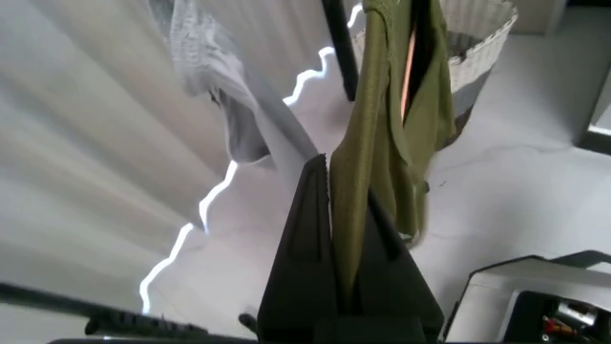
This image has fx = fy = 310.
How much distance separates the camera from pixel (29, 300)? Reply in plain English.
Estimated at 14.4 inches.
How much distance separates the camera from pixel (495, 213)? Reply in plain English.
Estimated at 41.5 inches.
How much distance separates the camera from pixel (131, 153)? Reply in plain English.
Estimated at 43.3 inches.
